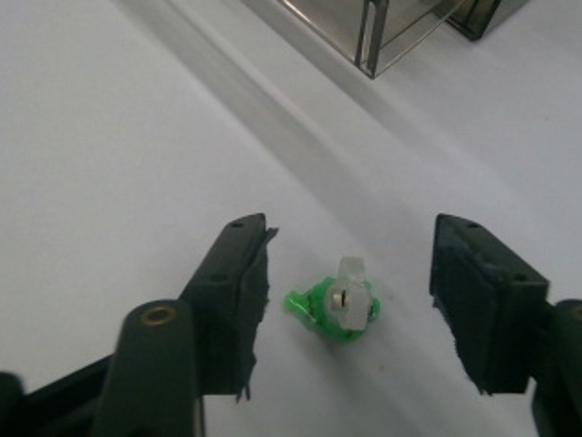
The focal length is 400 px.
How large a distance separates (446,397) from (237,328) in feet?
0.251

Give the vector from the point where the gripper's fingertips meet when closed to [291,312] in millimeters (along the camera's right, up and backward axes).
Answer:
(-16, -23, -12)

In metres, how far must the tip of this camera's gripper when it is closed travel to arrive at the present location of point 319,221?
0.026

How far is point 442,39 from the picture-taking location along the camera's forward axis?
6.65 inches

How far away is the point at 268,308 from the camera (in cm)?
12.4

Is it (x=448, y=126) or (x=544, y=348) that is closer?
(x=544, y=348)

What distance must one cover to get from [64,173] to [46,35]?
2.69 inches

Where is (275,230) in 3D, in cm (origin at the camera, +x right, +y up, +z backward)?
(-0.5, -0.4, -13.3)

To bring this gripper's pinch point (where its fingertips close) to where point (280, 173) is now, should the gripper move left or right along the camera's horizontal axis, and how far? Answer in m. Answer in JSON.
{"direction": "left", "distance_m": 0.020}

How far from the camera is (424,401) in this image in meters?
0.113

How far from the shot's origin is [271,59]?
0.539ft

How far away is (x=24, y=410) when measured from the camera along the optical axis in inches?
2.27

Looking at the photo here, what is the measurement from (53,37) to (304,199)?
126 mm

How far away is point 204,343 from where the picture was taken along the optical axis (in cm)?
7.2

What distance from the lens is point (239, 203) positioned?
139 mm

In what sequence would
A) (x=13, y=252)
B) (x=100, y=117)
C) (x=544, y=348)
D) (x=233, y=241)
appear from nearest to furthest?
(x=544, y=348), (x=233, y=241), (x=13, y=252), (x=100, y=117)

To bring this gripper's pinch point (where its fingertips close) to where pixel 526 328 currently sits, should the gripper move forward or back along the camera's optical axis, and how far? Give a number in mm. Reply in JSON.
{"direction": "back", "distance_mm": 45}

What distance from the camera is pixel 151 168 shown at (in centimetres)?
14.5

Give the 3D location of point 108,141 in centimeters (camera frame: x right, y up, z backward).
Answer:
(-6.7, 2.8, -14.9)

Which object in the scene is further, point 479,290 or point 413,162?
point 413,162

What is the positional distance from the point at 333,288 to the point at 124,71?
0.120 meters

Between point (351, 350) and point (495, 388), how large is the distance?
0.052 m

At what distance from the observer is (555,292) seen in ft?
0.411

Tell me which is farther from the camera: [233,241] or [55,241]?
[55,241]

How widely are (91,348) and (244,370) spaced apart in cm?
6.8

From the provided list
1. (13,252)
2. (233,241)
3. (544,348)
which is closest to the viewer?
(544,348)

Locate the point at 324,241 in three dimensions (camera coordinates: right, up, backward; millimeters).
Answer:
(12, -8, -133)
